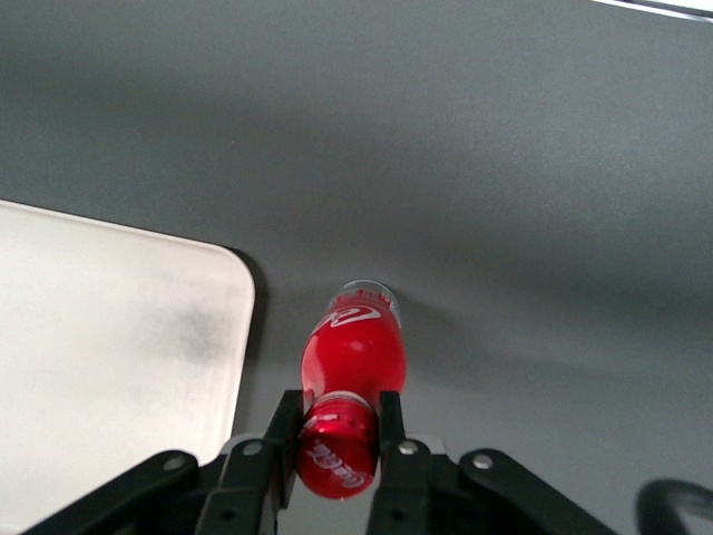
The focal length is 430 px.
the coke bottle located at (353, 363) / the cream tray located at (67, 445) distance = 29 cm
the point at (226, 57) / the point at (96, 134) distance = 11 cm
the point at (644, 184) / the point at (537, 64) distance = 11 cm
